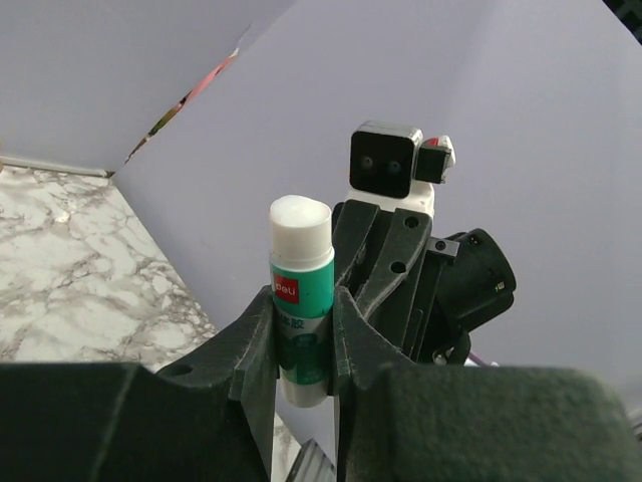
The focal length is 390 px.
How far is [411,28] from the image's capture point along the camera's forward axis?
742mm

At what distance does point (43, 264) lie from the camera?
56.9cm

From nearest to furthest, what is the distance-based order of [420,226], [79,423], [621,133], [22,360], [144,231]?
[79,423], [420,226], [22,360], [621,133], [144,231]

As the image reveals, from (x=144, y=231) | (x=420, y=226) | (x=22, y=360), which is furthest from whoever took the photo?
(x=144, y=231)

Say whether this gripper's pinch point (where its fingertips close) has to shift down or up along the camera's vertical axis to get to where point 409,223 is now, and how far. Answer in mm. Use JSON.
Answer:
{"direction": "up", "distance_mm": 32}

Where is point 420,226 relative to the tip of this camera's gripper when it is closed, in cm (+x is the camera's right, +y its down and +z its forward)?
(6.0, -3.0, 7.0)

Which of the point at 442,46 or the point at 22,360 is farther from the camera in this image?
the point at 442,46

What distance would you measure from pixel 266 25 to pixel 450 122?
1.393ft

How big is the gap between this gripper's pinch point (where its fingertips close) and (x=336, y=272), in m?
0.058

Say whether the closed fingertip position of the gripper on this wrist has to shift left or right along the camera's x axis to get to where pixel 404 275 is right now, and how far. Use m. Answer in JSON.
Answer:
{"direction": "right", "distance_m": 0.048}

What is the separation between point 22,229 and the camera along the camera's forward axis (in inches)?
22.80

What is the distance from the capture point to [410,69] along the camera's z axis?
0.748 meters

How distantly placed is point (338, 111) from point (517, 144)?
343 millimetres

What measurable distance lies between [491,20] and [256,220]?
1.930 ft

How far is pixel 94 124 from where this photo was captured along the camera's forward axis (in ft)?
2.429

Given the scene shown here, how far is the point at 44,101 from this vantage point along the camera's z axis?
62.5cm

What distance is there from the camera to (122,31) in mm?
617

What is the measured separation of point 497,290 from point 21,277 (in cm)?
58.8

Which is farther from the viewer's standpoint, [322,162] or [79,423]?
[322,162]

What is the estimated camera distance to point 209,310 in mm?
875

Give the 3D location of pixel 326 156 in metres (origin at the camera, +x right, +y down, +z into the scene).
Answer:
(0.004, -0.182, 0.798)

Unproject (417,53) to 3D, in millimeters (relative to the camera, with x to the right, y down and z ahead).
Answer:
(178, -365, 743)

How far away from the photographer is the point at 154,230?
34.54 inches

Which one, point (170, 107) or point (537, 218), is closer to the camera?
point (537, 218)

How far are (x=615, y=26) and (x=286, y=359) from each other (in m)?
0.845

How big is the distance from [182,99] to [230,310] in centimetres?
47.7

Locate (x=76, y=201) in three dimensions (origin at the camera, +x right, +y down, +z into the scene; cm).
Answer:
(-45.9, -8.2, 72.1)
